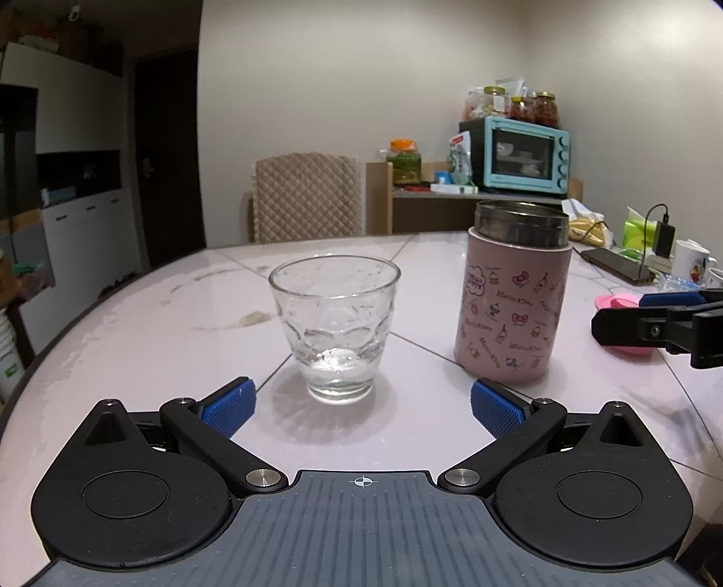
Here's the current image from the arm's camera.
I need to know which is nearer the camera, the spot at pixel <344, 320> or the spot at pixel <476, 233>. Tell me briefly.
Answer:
The spot at pixel <344, 320>, by the look of it.
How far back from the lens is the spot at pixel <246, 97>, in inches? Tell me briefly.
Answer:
That's 46.2 inches.
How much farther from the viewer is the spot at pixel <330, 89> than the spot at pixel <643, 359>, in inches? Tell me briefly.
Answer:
Around 38.1 inches, I think.
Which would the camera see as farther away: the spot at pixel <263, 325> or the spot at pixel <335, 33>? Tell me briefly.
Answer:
The spot at pixel <335, 33> lies farther out.
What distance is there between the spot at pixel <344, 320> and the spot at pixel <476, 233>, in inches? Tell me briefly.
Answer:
Roughly 4.8 inches.
